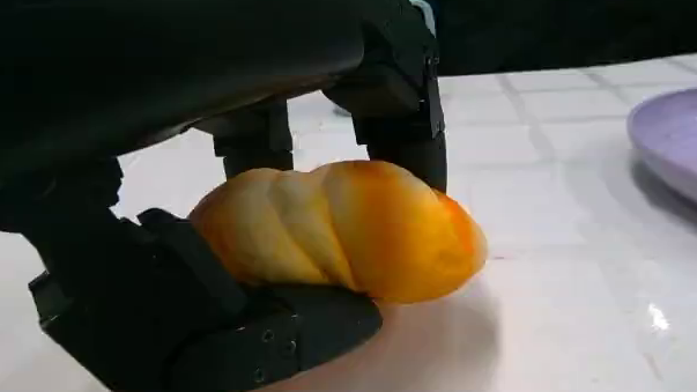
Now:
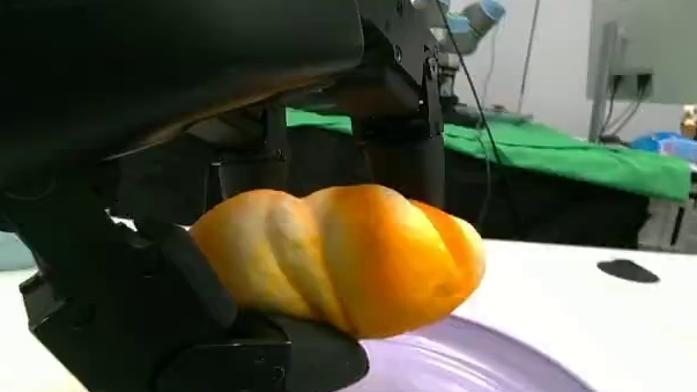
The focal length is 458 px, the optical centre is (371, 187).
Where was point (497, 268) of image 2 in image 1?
out of view
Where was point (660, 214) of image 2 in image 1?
out of view
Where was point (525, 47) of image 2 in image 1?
out of view
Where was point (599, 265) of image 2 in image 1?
out of view
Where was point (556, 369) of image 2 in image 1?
out of view
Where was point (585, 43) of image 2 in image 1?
out of view
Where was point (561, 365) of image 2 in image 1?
out of view
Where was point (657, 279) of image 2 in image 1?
out of view
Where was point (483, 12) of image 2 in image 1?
out of view
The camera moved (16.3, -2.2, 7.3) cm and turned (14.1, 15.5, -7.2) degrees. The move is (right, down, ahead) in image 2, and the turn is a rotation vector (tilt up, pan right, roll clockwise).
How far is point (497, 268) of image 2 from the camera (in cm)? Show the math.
Match in image 1: out of view, so can't triangulate
Depth ≈ 45.2 cm
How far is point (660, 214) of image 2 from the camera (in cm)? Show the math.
Match in image 1: out of view, so can't triangulate
Depth ≈ 77.6 cm
